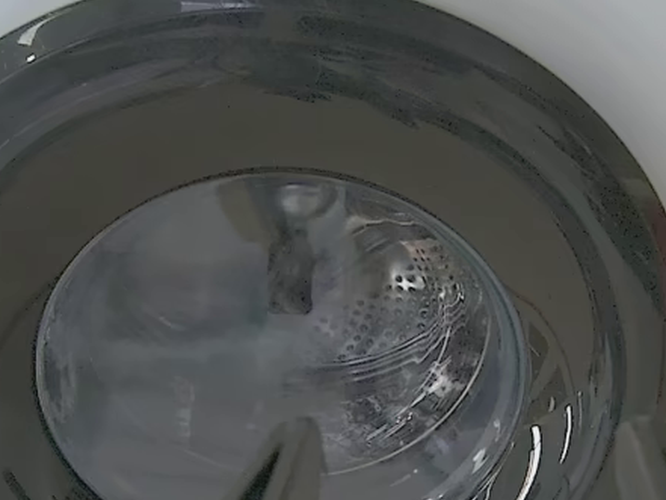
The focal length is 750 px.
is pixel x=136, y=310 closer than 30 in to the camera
Yes.

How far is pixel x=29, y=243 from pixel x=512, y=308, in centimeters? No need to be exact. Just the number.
29

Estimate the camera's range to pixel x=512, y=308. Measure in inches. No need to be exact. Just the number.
19

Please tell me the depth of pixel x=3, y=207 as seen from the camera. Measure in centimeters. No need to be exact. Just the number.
44

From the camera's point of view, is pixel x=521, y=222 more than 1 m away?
No.

